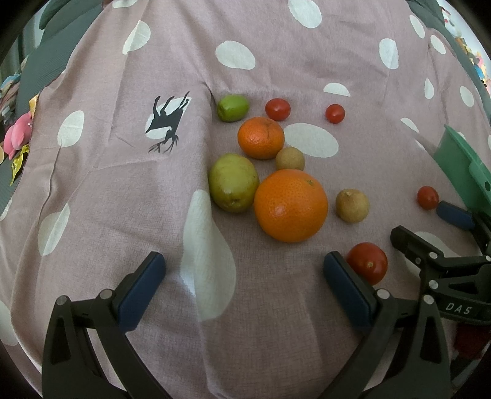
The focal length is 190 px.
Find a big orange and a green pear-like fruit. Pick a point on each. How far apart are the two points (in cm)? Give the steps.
Big orange: pixel (290, 205), depth ≈ 9.4 cm
Green pear-like fruit: pixel (233, 183), depth ≈ 11.3 cm
Gap across the image ≈ 3.3 cm
Depth gap = 11.3 − 9.4 = 1.9 cm
Straight-line distance = √(gap across the image² + depth gap²) = √(3.3² + 1.9²) = 3.8 cm
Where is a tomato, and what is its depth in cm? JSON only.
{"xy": [366, 263], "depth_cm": 8.4}
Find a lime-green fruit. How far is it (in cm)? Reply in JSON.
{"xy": [233, 107], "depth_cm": 19.7}
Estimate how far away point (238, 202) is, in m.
0.117
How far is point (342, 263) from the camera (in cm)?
8.6
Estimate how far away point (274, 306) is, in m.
0.085
